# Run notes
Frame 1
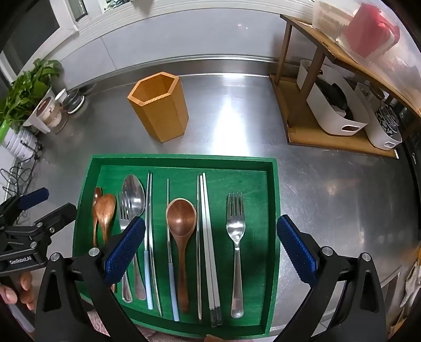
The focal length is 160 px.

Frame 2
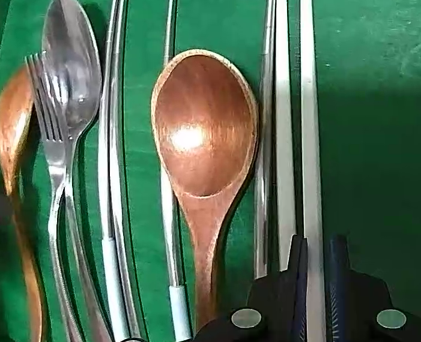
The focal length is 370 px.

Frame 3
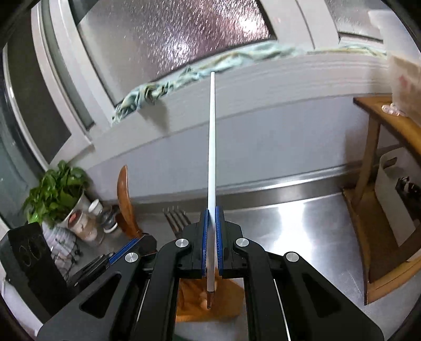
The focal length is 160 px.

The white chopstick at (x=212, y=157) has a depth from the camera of 4.9 inches.
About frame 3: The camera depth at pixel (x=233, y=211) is 12.8 inches.
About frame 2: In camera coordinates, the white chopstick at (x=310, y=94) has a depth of 4.9 inches.
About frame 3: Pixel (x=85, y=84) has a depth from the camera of 8.5 inches.
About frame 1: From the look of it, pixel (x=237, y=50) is 12.5 inches from the camera.
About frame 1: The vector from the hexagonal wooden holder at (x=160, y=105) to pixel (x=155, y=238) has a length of 7.7 inches.
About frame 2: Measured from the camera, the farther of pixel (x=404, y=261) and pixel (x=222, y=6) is pixel (x=222, y=6).
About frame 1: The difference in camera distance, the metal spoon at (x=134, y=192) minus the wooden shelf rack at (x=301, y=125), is -2.2 inches.
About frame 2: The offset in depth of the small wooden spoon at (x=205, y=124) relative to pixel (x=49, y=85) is -1.5 inches.
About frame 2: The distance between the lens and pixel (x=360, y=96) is 4.7 inches.
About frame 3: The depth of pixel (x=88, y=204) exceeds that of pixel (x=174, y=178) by 4.4 inches.
